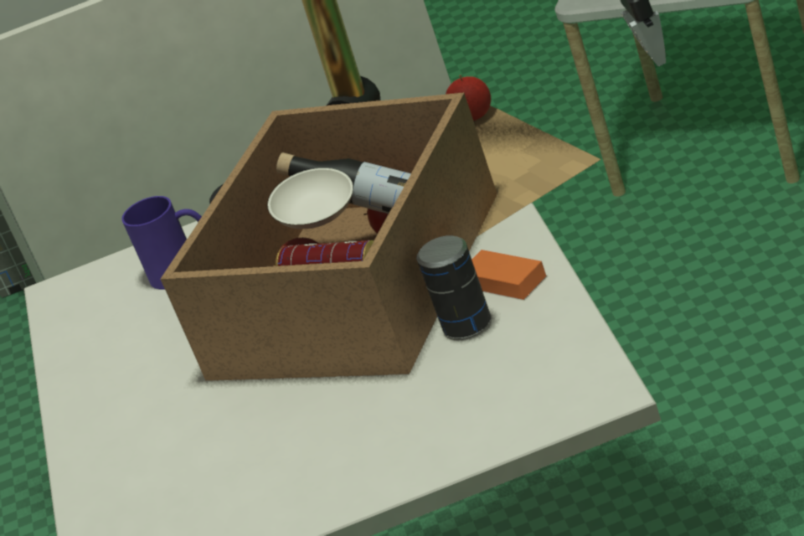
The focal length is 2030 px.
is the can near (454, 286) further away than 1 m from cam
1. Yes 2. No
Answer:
1.
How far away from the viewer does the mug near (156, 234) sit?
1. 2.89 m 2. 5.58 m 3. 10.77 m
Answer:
1.
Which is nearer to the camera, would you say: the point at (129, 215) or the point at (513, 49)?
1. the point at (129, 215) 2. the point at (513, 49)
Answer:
1.
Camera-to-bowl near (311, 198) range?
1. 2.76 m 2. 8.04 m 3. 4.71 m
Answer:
1.
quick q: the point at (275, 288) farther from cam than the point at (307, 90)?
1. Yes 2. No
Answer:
2.
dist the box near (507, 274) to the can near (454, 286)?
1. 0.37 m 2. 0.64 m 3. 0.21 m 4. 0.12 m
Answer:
4.
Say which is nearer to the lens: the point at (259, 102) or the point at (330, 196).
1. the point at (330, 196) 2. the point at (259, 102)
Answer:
1.
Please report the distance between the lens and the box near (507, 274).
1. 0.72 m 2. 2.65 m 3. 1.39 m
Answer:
2.
